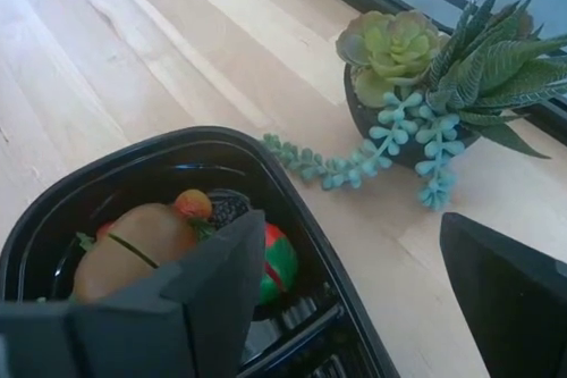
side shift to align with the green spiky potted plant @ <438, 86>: right 0.052 meters
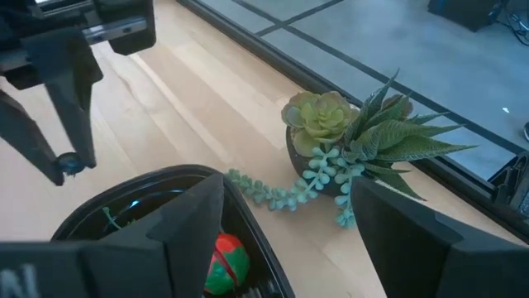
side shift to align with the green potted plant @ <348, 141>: right 0.058 meters
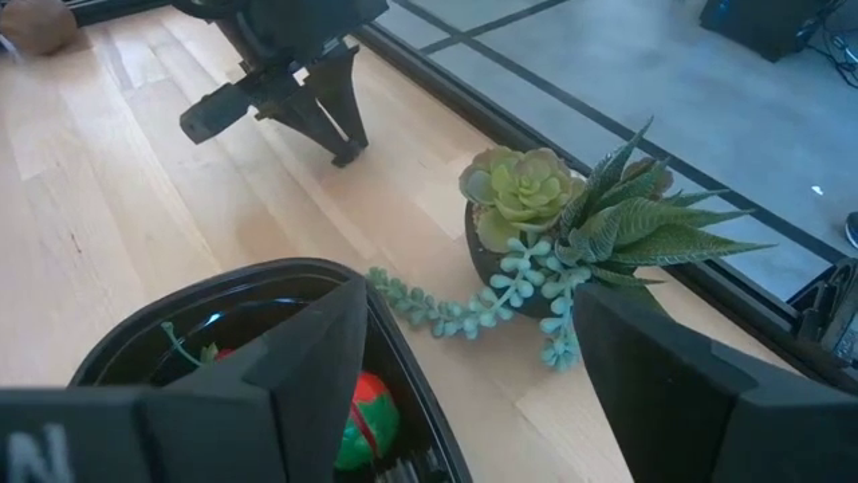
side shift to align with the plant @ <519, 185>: right 0.039 meters
